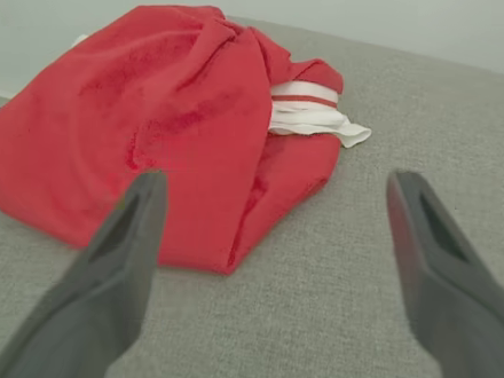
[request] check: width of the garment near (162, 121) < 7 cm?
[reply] no
